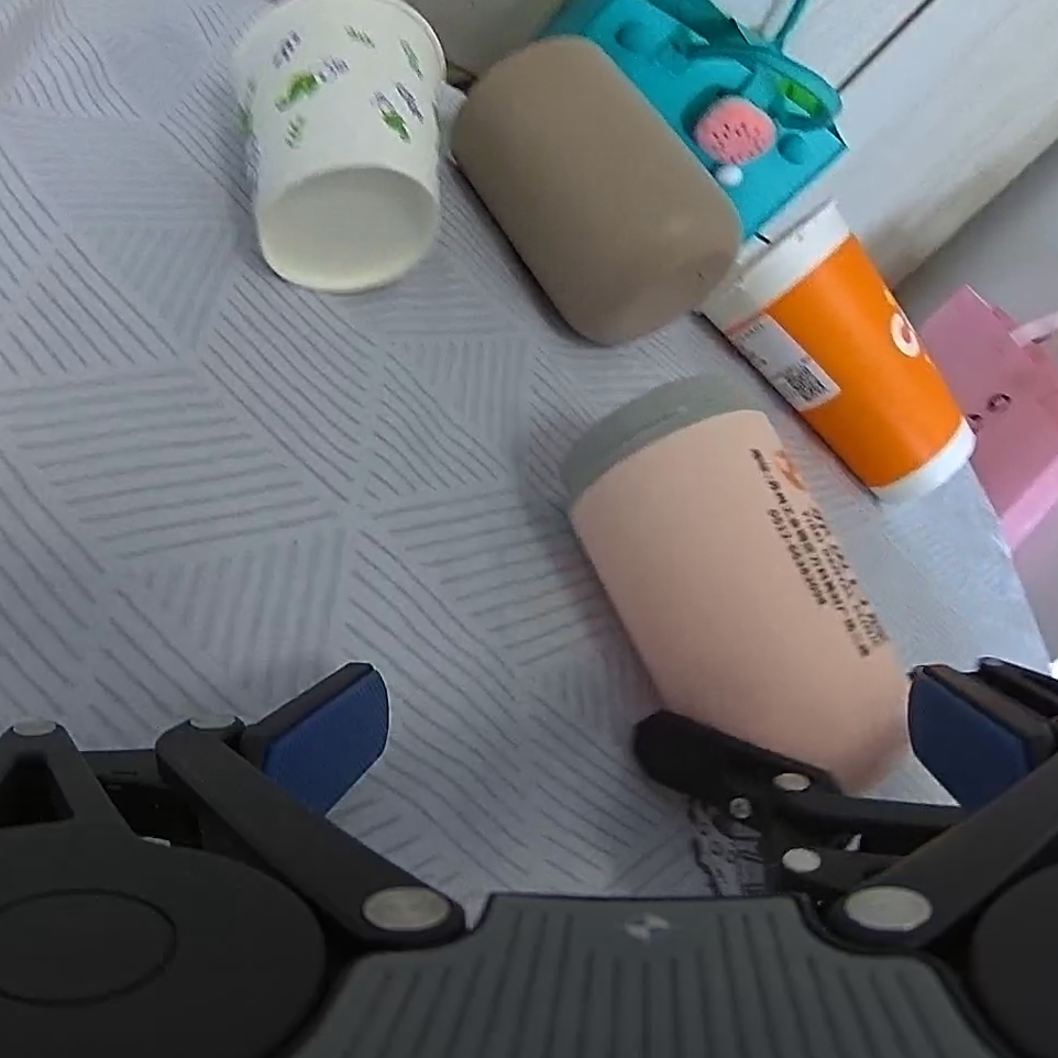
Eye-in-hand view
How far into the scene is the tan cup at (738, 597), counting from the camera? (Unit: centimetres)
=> 19.3
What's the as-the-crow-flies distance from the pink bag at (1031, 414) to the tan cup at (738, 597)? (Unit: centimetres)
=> 85.7
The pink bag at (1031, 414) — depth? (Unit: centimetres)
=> 91.5
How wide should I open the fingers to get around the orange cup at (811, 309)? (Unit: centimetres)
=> 6.7
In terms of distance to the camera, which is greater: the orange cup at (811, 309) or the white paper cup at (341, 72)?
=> orange cup
